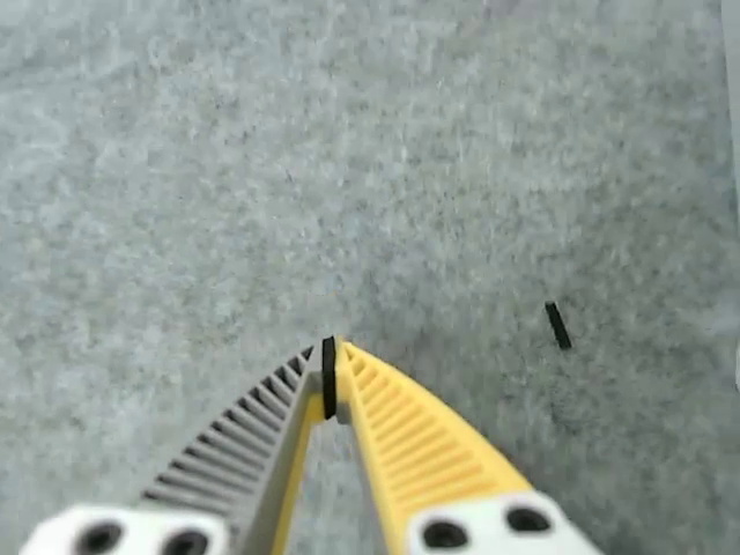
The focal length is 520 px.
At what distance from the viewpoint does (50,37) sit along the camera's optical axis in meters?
0.17

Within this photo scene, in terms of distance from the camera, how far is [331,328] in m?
0.14

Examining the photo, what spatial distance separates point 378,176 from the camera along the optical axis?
0.482ft

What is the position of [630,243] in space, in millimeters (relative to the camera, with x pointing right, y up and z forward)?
(70, 7, 134)

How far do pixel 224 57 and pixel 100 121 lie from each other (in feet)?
0.14

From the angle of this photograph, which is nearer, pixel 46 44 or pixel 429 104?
pixel 429 104

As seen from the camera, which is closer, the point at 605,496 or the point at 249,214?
the point at 605,496

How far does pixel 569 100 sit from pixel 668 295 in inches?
2.25

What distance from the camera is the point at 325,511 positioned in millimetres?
134

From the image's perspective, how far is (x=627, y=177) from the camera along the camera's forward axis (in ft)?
0.45

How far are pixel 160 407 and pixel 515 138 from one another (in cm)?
12.2

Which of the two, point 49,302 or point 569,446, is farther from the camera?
point 49,302

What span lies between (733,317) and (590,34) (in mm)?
83

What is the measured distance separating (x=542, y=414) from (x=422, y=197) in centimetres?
6.4

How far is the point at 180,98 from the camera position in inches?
6.32

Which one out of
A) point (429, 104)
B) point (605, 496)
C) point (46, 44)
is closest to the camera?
point (605, 496)

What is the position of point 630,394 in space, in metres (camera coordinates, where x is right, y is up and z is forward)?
(0.067, -0.030, 0.129)

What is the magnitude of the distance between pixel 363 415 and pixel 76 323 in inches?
3.88

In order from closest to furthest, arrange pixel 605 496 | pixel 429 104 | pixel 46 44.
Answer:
1. pixel 605 496
2. pixel 429 104
3. pixel 46 44

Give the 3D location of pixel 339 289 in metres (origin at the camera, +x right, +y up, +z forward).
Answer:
(-0.005, -0.005, 0.143)

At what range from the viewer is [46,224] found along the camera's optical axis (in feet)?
0.53

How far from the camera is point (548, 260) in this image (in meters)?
0.14

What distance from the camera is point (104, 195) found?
159 millimetres
